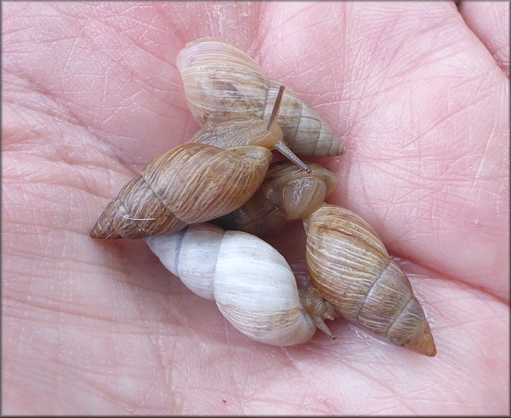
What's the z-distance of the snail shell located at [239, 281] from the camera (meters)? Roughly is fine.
From the viewpoint of this photo, the snail shell located at [239, 281] is 0.10 meters away.
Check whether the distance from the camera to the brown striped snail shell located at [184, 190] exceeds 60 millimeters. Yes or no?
yes
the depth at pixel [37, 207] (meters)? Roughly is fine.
Relative to the camera, pixel [37, 207] sits at a depth of 0.09 meters.
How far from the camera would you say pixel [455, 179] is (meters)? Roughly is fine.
From the lens, pixel [455, 179] is about 0.11 meters away.
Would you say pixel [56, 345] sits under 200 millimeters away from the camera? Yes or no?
yes
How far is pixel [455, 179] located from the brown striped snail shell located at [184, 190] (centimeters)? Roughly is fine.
The 3D distance between pixel [455, 179] and the brown striped snail shell located at [184, 190] comes to 4 centimeters.
